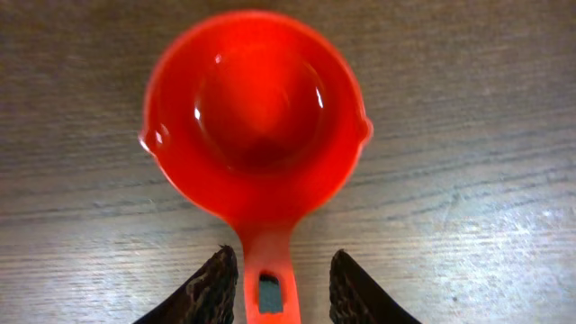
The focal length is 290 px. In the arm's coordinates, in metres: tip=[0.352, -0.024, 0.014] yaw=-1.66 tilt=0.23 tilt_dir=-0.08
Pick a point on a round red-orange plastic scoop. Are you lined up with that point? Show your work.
Round red-orange plastic scoop: at (256, 131)
Where the gripper would land: (285, 255)
Offset right in the image ~ -0.011 m
Offset up in the image ~ 0.041 m
Image right, in the arm's axes = (cos(yaw), sin(yaw)) = (cos(-1.66), sin(-1.66)) = (-0.089, -0.996)
Image up, in the arm's axes = (-sin(yaw), cos(yaw)) = (0.996, -0.089)
Move = offset right * image right + offset up * image up = -0.011 * (-0.089, -0.996) + 0.041 * (0.996, -0.089) = (0.042, 0.007) m
Target = tip + move = (0.352, -0.024) + (0.042, 0.007) = (0.394, -0.017) m
Length of the move = sqrt(0.042**2 + 0.007**2) = 0.043 m
Lined up (within 0.02 m)? 0.043 >= 0.02, so no
